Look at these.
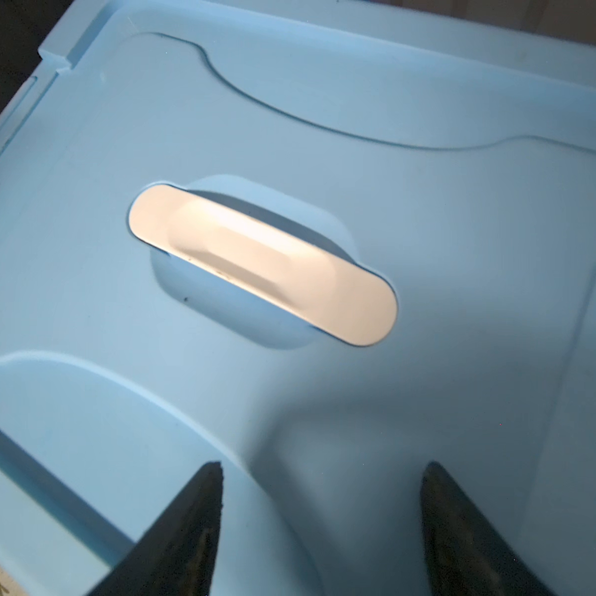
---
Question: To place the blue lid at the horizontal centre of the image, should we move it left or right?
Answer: left

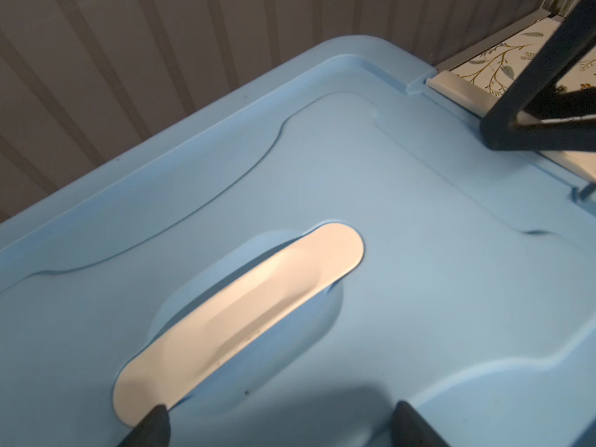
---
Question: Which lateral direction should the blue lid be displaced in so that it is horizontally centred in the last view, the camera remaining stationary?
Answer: left

